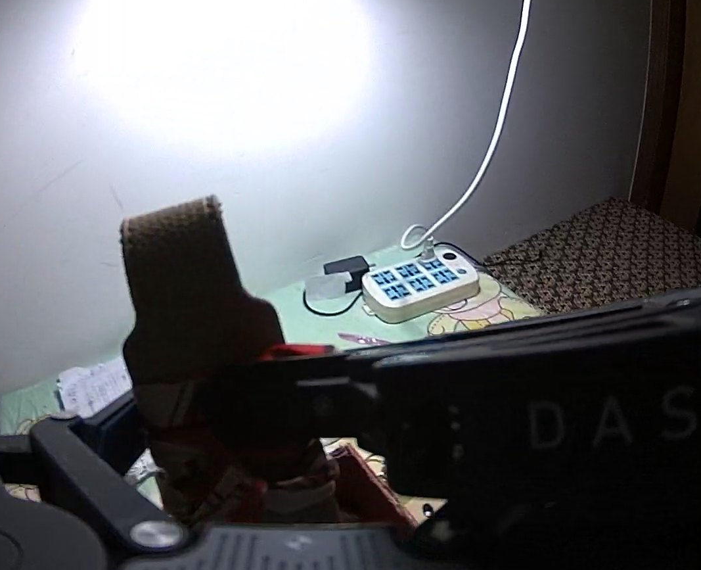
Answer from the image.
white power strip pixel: (x=419, y=286)
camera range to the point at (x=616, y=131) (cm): 116.3
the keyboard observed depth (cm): not in frame
